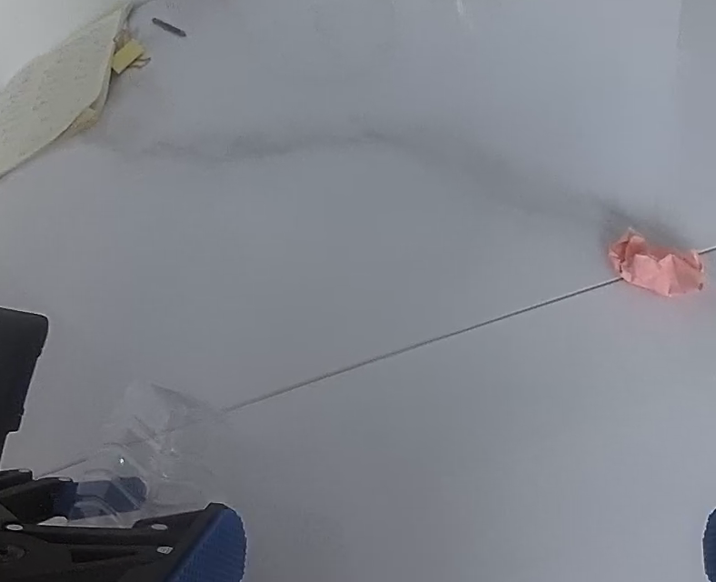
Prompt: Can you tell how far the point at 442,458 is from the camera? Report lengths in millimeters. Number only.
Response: 247

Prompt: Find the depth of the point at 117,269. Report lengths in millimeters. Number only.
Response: 402

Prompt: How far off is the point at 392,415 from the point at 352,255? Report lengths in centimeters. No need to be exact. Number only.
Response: 11

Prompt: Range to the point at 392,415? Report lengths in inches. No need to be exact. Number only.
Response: 10

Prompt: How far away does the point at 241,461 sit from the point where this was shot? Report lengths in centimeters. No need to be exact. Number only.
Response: 28

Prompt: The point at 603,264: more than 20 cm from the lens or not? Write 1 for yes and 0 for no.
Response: 1

